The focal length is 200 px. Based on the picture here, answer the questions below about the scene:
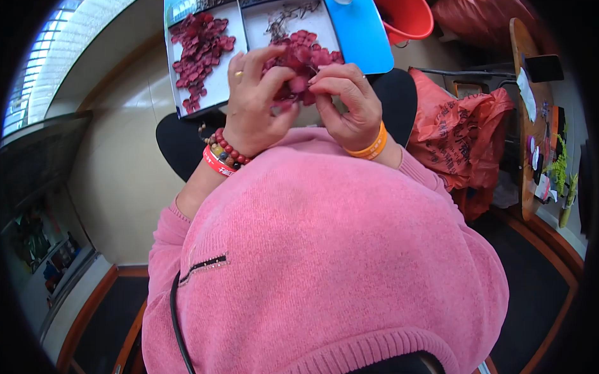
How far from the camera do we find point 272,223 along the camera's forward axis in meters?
0.14

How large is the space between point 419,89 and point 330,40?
1.484ft

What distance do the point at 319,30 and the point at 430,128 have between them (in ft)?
1.60

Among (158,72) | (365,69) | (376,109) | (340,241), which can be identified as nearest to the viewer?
(340,241)

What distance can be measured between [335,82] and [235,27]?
0.39 meters

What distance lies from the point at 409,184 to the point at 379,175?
33 mm

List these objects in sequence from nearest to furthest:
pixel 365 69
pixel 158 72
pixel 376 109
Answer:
pixel 376 109
pixel 365 69
pixel 158 72

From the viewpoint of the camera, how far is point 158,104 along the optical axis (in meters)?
0.80

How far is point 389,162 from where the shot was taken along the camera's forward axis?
0.25 metres

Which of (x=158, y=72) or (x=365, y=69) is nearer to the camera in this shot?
(x=365, y=69)

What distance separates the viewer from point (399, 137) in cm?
44.9

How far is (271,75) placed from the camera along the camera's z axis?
0.18 meters

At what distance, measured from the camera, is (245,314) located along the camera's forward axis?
0.10 m

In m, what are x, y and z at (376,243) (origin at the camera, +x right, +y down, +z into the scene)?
(0.058, 0.042, 0.133)

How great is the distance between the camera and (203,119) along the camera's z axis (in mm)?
452

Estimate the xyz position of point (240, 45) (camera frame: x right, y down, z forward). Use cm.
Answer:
(-14.1, -34.3, 36.4)

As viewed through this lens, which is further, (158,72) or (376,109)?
(158,72)

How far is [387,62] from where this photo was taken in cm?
40.2

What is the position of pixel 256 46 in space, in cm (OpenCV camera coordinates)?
(-10.1, -34.2, 37.3)

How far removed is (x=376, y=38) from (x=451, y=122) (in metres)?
0.37

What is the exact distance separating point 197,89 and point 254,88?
34.2cm

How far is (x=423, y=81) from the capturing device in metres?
0.59

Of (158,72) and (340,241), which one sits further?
(158,72)
